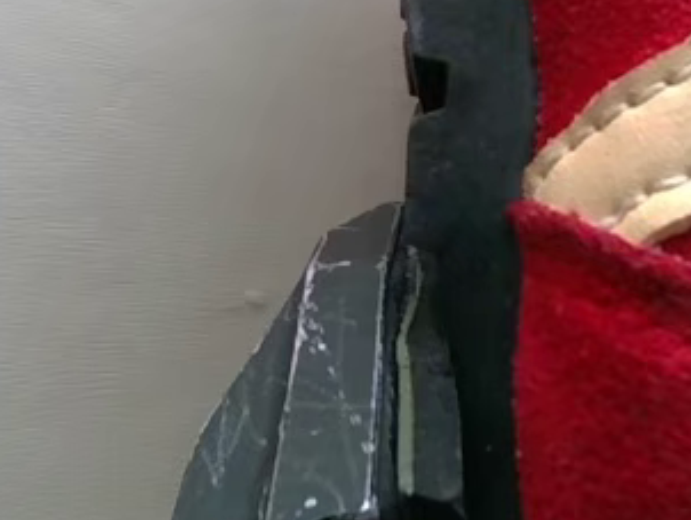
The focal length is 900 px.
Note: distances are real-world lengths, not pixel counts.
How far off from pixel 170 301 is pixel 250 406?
4.6 centimetres

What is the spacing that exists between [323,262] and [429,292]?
1.4cm

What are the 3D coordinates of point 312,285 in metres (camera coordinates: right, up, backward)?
(-0.003, -0.002, -0.081)

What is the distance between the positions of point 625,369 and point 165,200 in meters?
0.07

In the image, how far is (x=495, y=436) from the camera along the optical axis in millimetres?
68

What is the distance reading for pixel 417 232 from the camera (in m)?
0.08

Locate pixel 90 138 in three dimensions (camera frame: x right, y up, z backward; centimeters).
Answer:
(-3.2, 1.6, -11.7)

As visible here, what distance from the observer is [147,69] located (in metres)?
0.12

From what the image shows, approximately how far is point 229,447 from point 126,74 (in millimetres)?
68

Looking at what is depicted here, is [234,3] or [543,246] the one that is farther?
[234,3]

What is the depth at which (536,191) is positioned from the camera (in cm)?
6.4

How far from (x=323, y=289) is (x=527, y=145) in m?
0.02

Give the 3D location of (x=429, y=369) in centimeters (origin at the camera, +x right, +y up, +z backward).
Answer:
(0.7, -0.8, -7.1)

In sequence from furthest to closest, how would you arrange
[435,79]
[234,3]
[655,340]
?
[234,3] > [435,79] > [655,340]

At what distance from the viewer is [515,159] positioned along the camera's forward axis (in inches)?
2.92

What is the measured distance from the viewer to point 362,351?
72 mm

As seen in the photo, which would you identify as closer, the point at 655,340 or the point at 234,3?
the point at 655,340

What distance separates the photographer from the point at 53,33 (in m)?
0.12

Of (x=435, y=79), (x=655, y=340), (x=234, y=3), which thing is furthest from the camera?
(x=234, y=3)

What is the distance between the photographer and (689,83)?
58mm

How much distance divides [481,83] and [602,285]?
0.03m

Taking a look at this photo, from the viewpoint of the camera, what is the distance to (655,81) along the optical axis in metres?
0.06
